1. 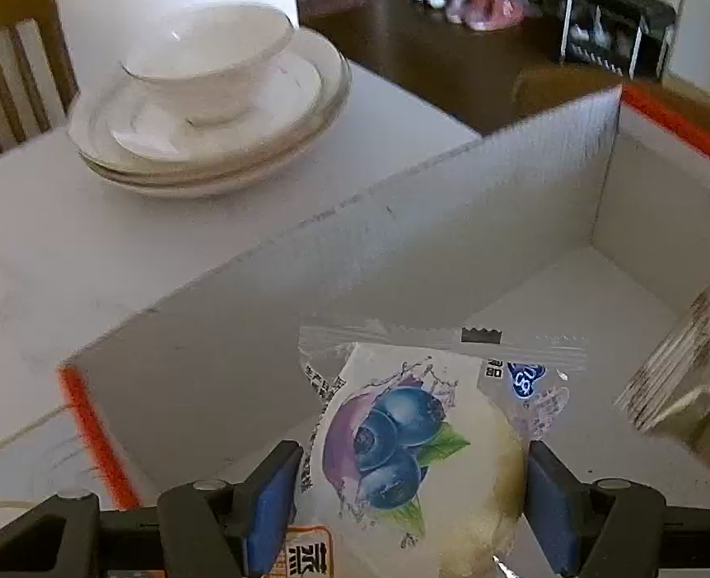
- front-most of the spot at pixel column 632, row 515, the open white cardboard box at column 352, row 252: the spot at pixel column 632, row 515
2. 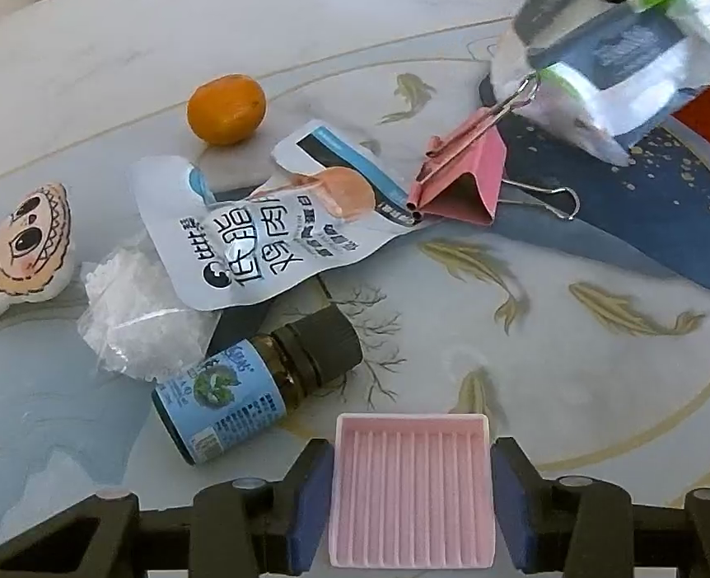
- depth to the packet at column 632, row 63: 19 cm
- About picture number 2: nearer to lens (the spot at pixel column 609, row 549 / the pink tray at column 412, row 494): the spot at pixel column 609, row 549
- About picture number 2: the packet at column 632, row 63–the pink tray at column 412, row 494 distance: 16 cm
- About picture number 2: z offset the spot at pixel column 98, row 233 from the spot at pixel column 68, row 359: 4 cm
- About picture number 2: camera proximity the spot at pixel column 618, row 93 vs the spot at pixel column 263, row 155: the spot at pixel column 618, row 93
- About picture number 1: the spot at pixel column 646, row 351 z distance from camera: 29 cm
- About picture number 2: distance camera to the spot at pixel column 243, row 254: 19 cm
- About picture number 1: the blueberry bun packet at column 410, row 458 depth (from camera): 13 cm
